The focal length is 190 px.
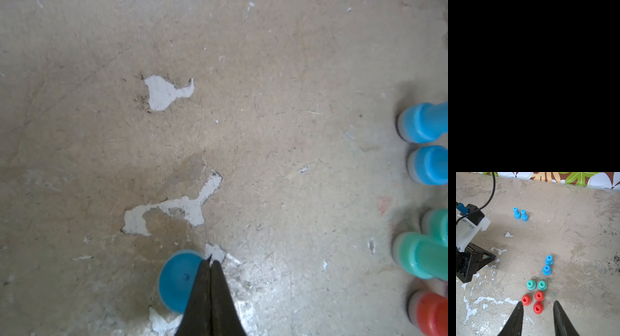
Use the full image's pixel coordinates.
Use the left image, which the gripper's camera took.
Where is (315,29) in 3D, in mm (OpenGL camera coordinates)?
(66, 94, -141)

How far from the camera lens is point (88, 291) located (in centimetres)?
9.7

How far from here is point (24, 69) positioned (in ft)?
0.315

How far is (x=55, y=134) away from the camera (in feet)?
0.321

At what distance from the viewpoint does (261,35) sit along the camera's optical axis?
13.0 cm

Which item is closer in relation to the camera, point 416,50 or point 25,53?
point 25,53

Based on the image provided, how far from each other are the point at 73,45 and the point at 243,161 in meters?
0.119

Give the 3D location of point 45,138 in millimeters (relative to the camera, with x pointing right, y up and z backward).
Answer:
(-99, 15, -97)

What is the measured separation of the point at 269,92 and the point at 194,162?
2.65 inches

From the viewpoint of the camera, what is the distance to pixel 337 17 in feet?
0.477

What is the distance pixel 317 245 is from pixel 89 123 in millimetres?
158

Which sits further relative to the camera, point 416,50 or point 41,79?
point 416,50

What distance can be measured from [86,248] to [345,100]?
0.189 meters

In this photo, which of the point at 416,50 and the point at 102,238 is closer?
the point at 102,238

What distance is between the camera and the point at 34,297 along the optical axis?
0.091m

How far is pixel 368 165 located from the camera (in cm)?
14.3

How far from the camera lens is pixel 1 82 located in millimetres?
93
